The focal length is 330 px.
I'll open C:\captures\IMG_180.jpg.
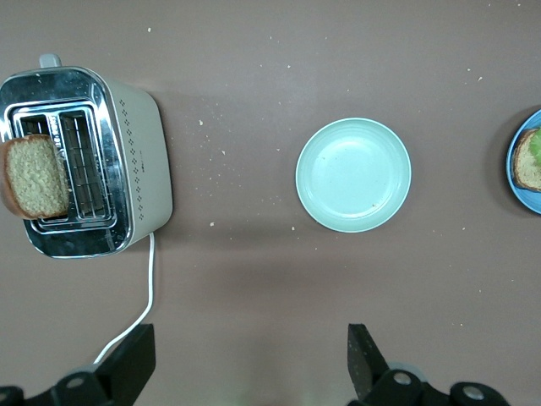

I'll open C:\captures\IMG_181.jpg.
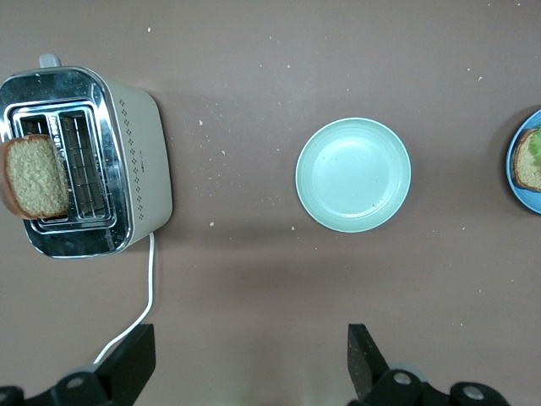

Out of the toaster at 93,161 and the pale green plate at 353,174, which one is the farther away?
pale green plate
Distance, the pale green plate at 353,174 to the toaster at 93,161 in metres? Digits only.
0.410
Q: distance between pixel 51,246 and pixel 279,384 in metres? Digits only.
0.497
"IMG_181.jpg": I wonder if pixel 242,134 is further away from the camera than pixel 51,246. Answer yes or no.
yes
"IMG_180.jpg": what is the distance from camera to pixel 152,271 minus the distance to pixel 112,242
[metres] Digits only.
0.194
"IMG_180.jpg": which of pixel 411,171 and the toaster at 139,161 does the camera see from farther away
pixel 411,171
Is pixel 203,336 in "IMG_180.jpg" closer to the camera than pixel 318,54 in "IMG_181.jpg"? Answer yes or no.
no
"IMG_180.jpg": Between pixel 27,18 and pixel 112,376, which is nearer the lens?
pixel 112,376
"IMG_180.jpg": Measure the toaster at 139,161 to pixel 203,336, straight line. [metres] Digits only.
0.379
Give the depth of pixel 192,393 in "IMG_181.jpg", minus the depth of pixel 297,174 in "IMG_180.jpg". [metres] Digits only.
0.112
